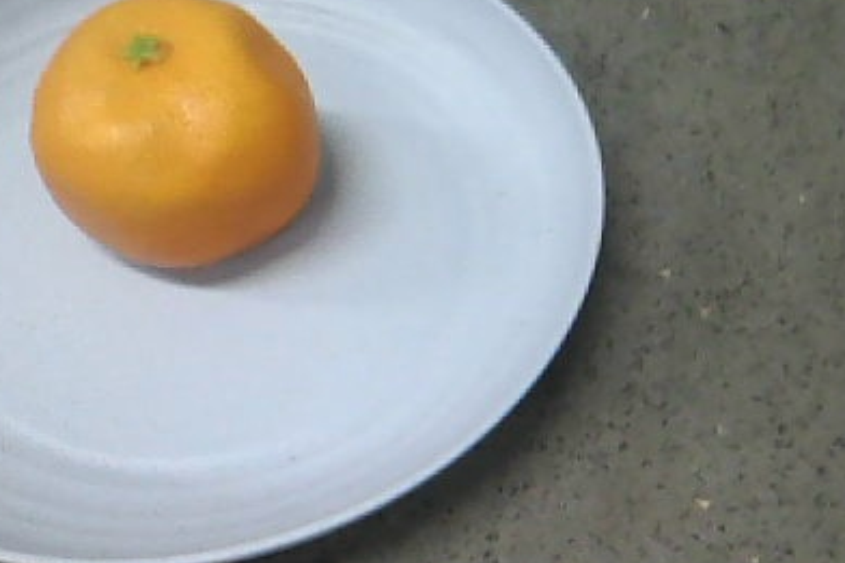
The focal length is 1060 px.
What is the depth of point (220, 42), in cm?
26.9
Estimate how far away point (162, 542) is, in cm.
24.3
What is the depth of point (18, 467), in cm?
26.5
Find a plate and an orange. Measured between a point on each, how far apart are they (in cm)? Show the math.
Plate: at (399, 339), depth ~ 29.0 cm
Orange: at (175, 128), depth ~ 25.8 cm
Gap in the image plane ~ 7.3 cm
Depth gap = 29.0 - 25.8 = 3.2 cm
Straight-line distance = sqrt(gap in the image plane**2 + depth gap**2) = sqrt(7.3**2 + 3.2**2) = 8.0 cm
